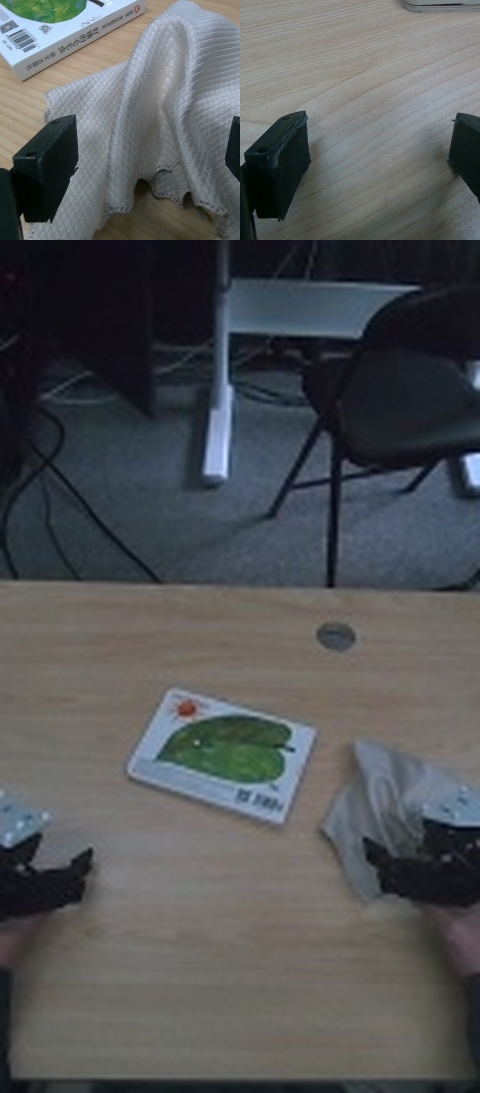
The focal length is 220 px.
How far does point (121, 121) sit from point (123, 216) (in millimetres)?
49

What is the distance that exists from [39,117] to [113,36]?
0.314 ft

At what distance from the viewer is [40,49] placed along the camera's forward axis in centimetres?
16.1

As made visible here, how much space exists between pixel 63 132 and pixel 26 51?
11.1 cm

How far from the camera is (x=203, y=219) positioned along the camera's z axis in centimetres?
10.2

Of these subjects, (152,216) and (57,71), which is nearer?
(152,216)

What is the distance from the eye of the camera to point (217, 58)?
110 millimetres

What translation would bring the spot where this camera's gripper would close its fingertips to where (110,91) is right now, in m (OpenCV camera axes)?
(-0.020, -0.025, 0.028)

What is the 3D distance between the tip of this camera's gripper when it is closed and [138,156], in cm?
1.9

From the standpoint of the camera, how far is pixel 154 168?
4.21 inches

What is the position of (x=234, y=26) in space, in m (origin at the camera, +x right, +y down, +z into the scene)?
(0.067, -0.055, 0.123)

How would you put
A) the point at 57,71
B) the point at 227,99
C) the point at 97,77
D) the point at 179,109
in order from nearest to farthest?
the point at 179,109 < the point at 227,99 < the point at 97,77 < the point at 57,71

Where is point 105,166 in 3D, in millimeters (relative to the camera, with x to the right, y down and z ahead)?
(-8, 25, 118)

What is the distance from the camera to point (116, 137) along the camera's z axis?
0.311 feet

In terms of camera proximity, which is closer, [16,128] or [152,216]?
[152,216]

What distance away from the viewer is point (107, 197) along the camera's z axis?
0.089 m

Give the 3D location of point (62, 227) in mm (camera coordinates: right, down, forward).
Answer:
(-26, 50, 102)

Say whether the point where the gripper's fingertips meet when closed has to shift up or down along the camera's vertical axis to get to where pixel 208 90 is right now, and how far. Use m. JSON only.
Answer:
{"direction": "up", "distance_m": 0.022}

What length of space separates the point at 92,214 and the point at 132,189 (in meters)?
0.028

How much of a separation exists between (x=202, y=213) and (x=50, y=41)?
153 mm

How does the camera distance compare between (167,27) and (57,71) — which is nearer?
(167,27)

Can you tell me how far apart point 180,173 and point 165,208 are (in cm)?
1.9

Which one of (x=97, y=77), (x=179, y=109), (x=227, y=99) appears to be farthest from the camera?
(x=97, y=77)

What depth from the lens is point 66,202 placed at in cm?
10.8

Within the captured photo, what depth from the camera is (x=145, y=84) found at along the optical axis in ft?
0.334

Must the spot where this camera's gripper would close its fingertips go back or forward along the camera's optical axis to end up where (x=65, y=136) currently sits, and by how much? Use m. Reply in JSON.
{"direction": "back", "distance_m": 0.032}

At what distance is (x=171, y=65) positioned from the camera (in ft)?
0.341
